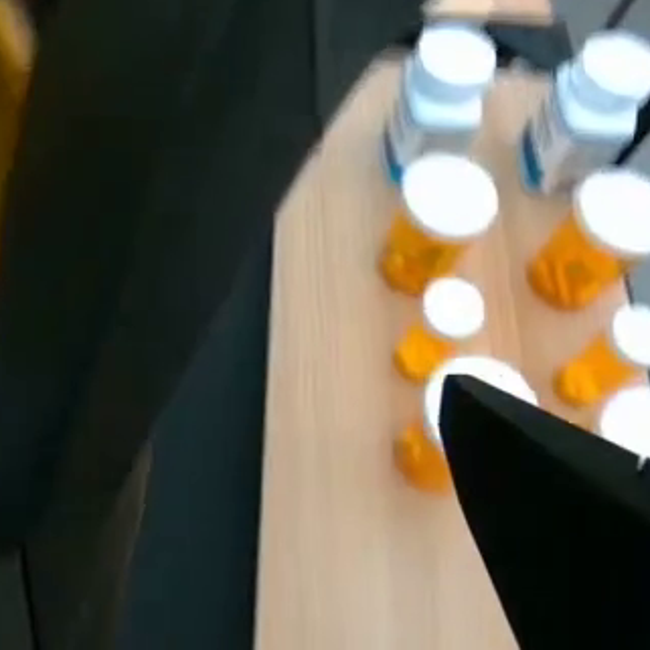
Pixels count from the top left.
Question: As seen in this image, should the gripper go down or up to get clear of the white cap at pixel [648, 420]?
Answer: up

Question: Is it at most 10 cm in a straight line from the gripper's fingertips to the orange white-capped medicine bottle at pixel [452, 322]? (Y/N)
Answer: N

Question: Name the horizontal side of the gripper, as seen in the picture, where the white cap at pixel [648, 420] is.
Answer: right

